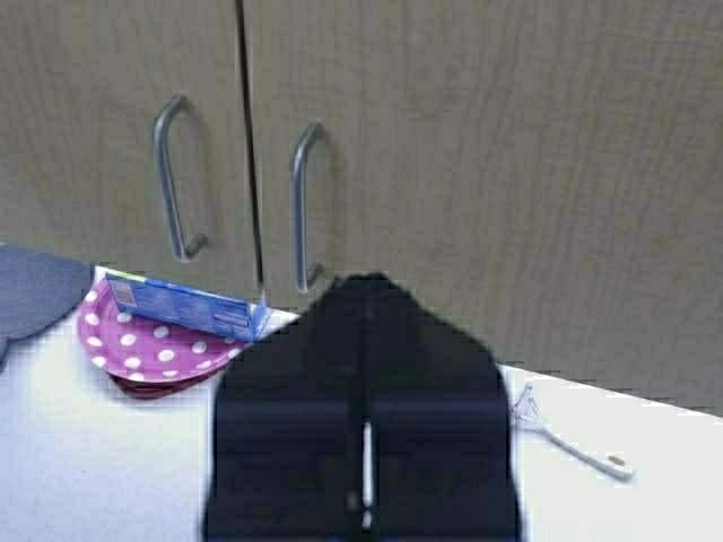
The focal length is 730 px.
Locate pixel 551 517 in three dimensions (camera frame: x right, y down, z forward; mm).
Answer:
(157, 252, 695)

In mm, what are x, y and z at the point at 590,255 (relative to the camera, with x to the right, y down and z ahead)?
(106, -1, 380)

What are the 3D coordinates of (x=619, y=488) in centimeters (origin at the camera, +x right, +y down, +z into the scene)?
(23.1, 23.2, 71.9)

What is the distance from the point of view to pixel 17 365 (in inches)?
30.82

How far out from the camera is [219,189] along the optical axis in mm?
413

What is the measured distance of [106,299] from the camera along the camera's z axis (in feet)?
2.740

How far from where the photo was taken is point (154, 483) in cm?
69.3

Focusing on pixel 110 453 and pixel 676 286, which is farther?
pixel 110 453

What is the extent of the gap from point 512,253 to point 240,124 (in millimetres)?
162

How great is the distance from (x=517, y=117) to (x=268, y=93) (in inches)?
5.03

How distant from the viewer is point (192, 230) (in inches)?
17.32

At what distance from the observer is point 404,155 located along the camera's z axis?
0.373 m

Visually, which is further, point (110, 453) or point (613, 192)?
point (110, 453)

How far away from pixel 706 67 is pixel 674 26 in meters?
0.023

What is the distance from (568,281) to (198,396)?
0.501 m

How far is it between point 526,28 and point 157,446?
1.908 ft

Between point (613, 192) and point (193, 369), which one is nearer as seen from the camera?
point (613, 192)

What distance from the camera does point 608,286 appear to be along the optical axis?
38.9 centimetres

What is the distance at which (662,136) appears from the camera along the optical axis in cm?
32.7

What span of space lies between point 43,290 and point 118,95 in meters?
0.549

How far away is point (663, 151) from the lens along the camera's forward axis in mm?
332
